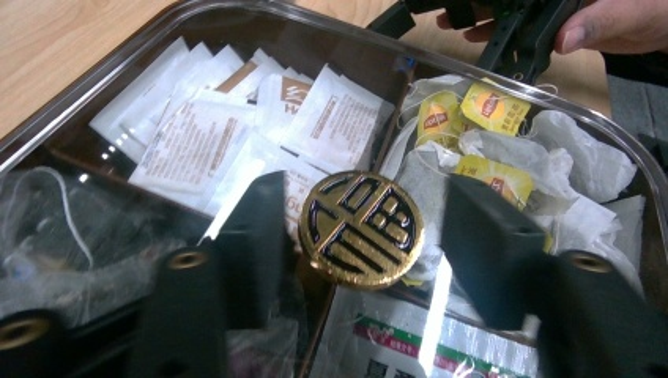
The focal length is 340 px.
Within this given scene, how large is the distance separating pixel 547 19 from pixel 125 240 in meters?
0.236

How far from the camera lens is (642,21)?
0.650ft

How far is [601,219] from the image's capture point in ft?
0.509

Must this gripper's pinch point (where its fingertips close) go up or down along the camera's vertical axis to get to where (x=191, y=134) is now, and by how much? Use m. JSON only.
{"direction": "up", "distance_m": 0.034}

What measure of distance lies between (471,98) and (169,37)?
15.9 cm

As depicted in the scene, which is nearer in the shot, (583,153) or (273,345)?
(273,345)

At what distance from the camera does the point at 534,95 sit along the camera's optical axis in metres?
0.177

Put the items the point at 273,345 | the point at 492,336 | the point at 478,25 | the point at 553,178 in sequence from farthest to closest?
the point at 478,25 → the point at 553,178 → the point at 492,336 → the point at 273,345

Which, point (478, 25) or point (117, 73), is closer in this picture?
point (117, 73)

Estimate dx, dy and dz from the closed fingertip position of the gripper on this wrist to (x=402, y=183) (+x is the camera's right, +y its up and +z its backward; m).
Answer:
(0.022, 0.010, -0.043)

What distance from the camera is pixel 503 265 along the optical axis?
73 mm

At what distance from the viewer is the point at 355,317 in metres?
0.120

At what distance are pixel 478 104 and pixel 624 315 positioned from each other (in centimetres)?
14.0

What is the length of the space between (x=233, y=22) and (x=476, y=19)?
6.52 inches

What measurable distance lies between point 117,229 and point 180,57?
10.4cm

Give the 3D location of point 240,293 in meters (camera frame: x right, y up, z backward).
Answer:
(-0.020, -0.023, -0.074)

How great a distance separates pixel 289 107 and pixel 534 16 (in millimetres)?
153

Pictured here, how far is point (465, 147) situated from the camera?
0.165 meters

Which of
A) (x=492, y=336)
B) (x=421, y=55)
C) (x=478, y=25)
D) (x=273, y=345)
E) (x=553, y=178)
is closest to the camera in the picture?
(x=273, y=345)

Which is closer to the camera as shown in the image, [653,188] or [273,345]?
[273,345]

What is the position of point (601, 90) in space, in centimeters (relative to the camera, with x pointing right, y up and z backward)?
(22.5, 8.3, -28.6)

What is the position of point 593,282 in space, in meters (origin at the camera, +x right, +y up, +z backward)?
(0.047, -0.017, -0.062)

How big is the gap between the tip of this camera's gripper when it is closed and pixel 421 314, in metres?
0.041

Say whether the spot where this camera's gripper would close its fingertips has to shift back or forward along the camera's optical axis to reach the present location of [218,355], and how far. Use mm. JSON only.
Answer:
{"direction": "back", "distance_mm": 64}

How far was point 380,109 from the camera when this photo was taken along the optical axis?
0.202m

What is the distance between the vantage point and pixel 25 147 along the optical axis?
12.3cm

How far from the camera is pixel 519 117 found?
17.7cm
